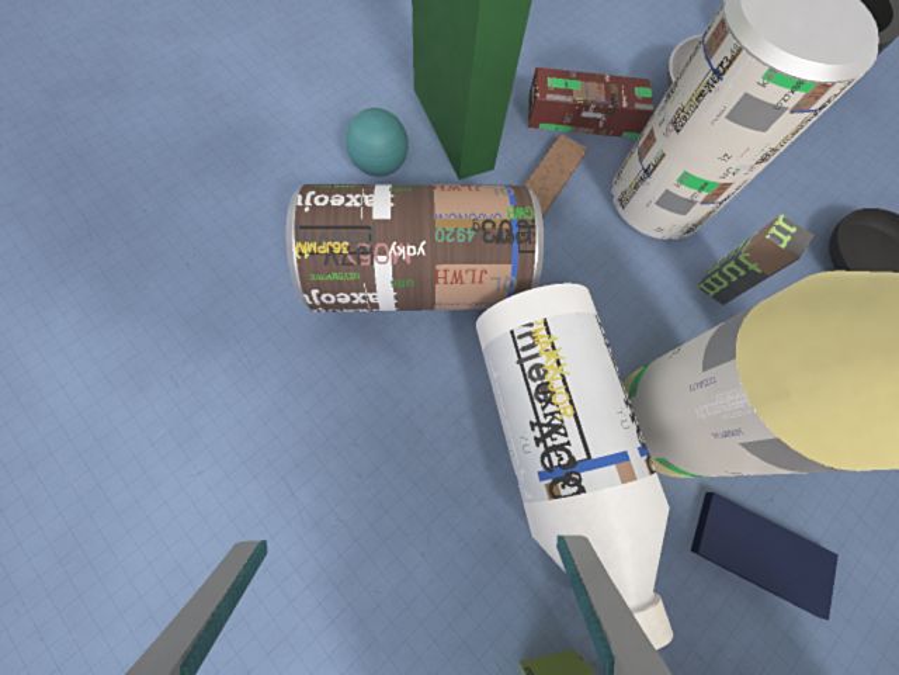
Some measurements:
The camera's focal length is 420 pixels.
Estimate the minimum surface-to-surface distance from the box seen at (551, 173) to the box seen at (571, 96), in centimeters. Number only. 1.0
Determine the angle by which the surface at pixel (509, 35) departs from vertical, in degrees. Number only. 0
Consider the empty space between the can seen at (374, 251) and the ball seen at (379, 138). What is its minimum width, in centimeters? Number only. 3.4
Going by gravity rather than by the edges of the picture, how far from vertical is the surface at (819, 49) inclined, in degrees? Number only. 90
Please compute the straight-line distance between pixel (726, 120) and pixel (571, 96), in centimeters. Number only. 12.0
